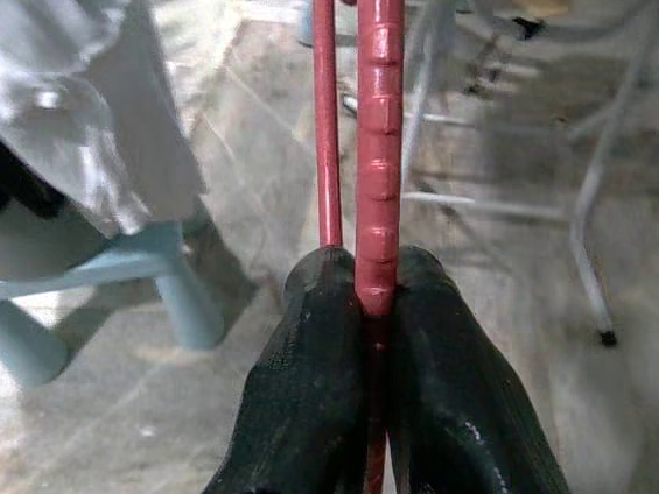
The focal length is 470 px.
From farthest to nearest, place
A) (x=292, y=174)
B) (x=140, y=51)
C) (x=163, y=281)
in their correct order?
(x=292, y=174)
(x=163, y=281)
(x=140, y=51)

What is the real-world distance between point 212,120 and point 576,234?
2.677 feet

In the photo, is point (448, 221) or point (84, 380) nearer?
point (84, 380)

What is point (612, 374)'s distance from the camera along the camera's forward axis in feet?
2.78

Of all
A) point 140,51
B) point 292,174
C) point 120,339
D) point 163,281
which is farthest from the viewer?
point 292,174

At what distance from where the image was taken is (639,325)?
35.10 inches

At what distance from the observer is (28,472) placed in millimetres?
708

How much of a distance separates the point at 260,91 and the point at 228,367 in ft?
2.25

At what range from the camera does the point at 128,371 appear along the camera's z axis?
2.604 ft

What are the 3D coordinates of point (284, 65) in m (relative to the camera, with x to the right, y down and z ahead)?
(-0.119, -0.474, 1.215)

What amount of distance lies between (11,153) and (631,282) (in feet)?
3.38

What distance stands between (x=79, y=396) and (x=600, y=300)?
0.92 m

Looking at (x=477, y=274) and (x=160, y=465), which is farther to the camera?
(x=477, y=274)

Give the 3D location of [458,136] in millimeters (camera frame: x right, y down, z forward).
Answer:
(300, -257, 1091)

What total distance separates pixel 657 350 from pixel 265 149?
87.1 centimetres

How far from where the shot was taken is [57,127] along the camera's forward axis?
0.994ft

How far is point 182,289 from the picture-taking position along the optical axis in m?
0.68

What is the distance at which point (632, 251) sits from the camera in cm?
97.1

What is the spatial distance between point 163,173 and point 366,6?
372 millimetres

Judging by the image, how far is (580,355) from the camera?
85.2cm

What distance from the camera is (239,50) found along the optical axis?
4.066 ft

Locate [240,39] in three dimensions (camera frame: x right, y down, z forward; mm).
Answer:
(-242, -569, 1267)

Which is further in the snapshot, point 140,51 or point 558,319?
point 558,319
